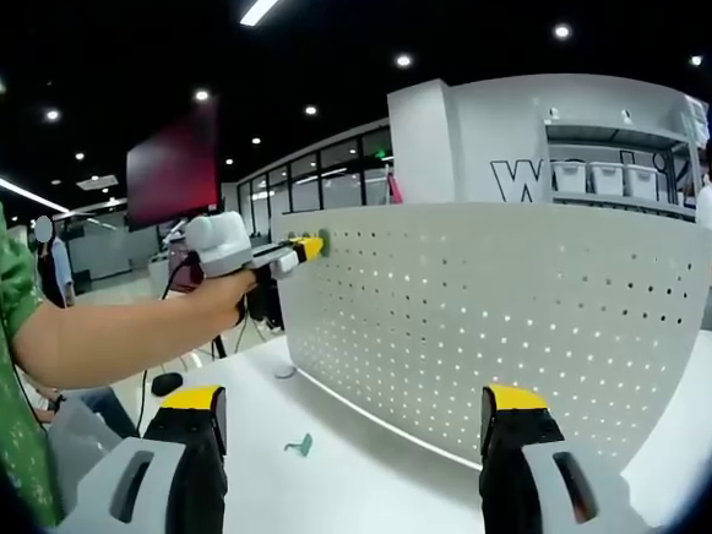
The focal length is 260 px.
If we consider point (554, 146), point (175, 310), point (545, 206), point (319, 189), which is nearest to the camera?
point (545, 206)

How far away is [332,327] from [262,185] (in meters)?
5.840

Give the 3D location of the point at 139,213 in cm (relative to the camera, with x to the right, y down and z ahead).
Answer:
(-83.3, -20.9, 72.0)

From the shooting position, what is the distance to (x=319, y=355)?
19.75 inches

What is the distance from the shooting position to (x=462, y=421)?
0.935 feet

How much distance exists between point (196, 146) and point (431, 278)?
28.54 inches

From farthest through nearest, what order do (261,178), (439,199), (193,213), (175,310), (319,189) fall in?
(261,178) → (319,189) → (439,199) → (193,213) → (175,310)

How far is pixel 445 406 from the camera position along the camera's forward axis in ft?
0.990

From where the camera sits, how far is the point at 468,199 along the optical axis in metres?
2.505

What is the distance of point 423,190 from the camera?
258.0cm

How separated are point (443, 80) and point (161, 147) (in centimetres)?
275.9

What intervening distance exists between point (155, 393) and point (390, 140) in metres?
3.923

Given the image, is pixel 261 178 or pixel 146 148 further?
pixel 261 178

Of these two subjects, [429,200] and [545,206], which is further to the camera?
[429,200]

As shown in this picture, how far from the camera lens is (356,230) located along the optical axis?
1.172 feet

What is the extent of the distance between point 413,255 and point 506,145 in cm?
258.6

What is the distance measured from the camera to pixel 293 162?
500.9cm

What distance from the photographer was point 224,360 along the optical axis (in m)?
0.633

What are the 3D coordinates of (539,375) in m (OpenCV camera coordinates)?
(0.195, 0.114, 0.206)

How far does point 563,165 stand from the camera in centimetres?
136.1

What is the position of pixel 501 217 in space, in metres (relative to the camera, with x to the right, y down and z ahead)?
(0.140, -0.048, 0.217)

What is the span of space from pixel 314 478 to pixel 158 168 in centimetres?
96.9

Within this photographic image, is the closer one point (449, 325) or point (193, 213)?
point (449, 325)
